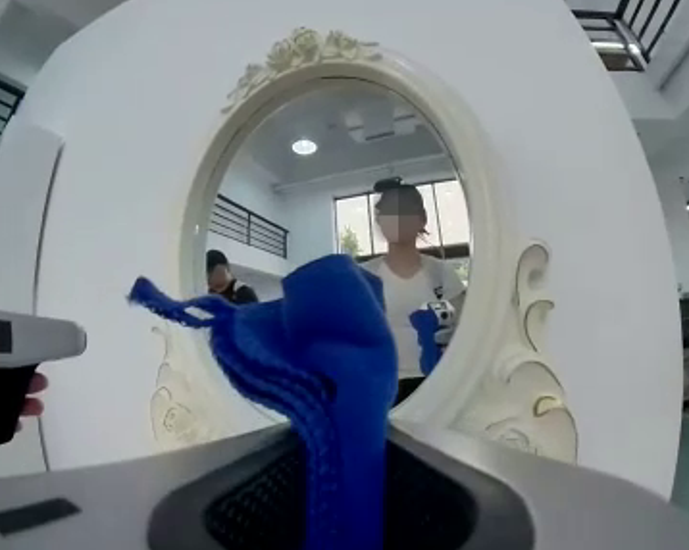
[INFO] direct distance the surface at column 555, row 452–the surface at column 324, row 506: 0.33 metres
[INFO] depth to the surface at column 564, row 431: 0.25 metres
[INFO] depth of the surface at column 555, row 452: 0.25 metres
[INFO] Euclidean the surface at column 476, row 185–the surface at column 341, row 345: 0.30 metres
